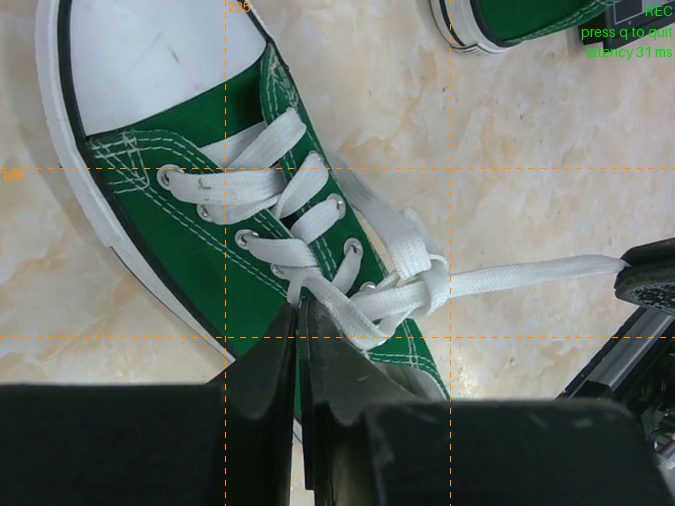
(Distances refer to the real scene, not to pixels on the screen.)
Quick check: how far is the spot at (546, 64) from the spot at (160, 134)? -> 0.278 metres
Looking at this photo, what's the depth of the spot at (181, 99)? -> 0.142 metres
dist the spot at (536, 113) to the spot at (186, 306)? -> 0.266 metres
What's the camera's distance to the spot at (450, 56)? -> 0.265 metres
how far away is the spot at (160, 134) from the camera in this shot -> 0.141 metres
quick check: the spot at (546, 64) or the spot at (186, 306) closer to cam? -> the spot at (186, 306)
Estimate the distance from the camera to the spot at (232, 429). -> 0.033 metres
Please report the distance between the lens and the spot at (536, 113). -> 0.316 metres
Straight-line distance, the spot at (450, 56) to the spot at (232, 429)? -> 0.274 metres
